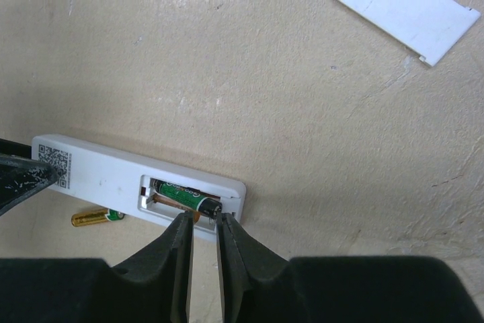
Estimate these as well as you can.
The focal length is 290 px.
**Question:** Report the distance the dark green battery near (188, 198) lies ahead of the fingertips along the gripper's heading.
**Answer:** 1.9 cm

